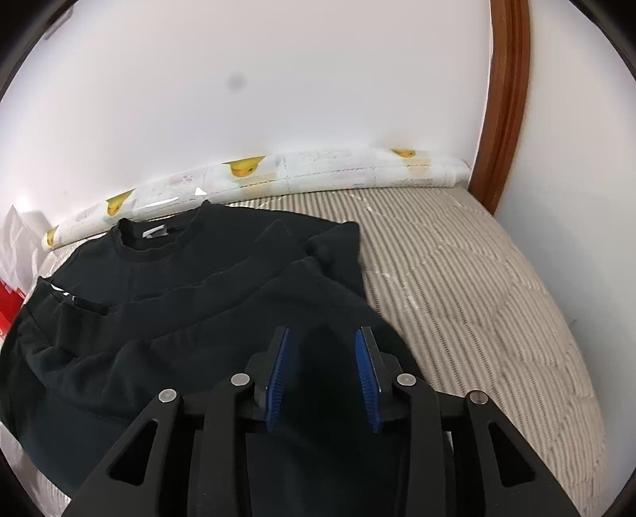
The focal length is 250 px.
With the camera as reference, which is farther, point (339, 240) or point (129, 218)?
point (129, 218)

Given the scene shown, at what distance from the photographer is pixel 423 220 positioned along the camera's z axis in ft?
1.00

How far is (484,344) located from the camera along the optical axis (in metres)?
0.19

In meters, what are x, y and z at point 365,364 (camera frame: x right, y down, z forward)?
(0.017, 0.037, 0.091)

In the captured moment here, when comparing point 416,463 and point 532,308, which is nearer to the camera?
point 416,463

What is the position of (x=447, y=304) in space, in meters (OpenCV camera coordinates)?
(0.121, 0.033, 0.217)

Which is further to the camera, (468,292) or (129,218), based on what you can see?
(129,218)

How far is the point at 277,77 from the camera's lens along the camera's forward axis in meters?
0.28

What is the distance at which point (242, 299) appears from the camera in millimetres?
190

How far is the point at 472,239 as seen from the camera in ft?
0.92

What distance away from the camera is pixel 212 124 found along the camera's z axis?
1.030 ft

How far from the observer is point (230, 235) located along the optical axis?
0.28m

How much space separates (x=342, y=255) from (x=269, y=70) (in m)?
0.30

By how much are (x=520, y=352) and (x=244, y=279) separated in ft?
0.89

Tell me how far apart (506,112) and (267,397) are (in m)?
0.54

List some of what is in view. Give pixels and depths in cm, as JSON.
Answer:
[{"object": "bed", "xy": [477, 286], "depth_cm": 23.0}, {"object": "black shirt", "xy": [223, 278], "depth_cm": 20.4}]

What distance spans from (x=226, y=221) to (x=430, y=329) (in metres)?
0.26

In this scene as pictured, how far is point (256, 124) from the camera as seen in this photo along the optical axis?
332 mm
